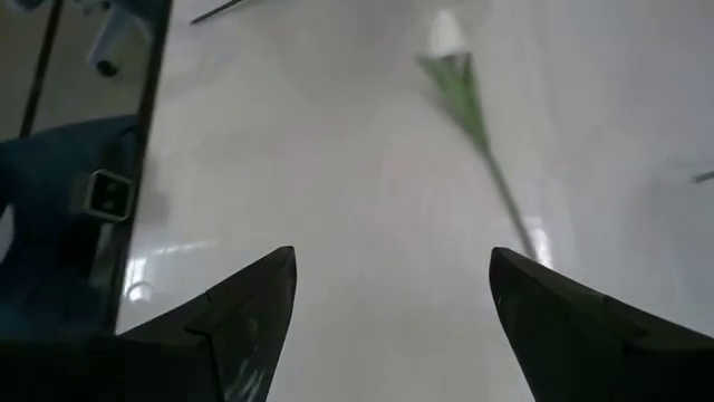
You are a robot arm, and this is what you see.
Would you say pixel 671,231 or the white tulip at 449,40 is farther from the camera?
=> white tulip at 449,40
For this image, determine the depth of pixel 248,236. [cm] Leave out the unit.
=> 35
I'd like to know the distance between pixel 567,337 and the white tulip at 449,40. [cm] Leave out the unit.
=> 30
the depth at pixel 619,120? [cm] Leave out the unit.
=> 29
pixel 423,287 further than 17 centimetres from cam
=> Yes.
